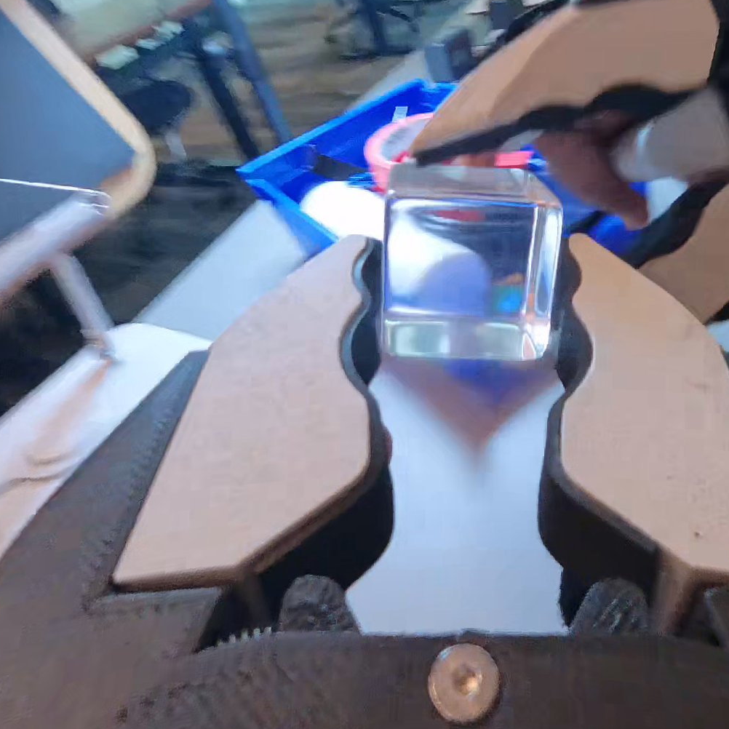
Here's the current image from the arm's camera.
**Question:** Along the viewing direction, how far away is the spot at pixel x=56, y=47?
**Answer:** About 44 cm.

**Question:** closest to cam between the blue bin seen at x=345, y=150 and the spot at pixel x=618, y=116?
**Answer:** The spot at pixel x=618, y=116.

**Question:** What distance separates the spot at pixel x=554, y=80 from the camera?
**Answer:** About 13 cm.

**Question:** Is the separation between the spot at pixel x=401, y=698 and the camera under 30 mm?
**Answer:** No.

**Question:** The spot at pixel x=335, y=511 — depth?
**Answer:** About 7 cm.

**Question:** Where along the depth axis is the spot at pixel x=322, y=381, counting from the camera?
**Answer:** About 9 cm.

